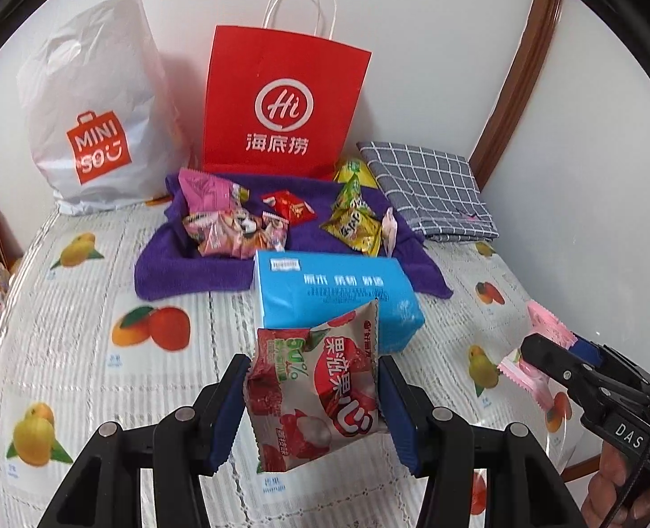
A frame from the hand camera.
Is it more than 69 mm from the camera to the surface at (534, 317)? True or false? True.
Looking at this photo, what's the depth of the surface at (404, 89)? Roughly 486 mm.
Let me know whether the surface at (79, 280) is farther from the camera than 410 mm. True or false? False.
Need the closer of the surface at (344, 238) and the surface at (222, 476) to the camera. The surface at (222, 476).
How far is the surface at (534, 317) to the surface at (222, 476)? Roughly 259 mm.
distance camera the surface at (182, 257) Roughly 261 mm.
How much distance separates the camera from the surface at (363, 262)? Roughly 277 mm.
